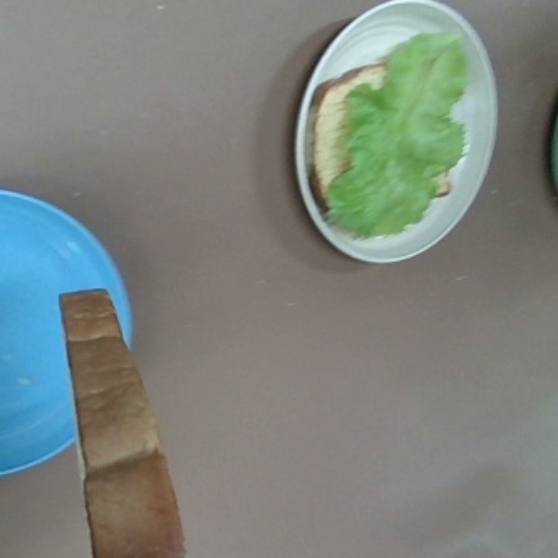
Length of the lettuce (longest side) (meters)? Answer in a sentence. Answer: The length of the lettuce is about 0.152 meters.
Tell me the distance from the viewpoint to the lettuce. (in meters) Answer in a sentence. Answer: As far as I can tell, the lettuce is 0.495 meters from the camera.
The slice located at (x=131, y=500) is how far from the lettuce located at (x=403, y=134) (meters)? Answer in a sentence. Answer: The 3D distance between the lettuce located at (x=403, y=134) and the slice located at (x=131, y=500) comes to 0.450 meters.
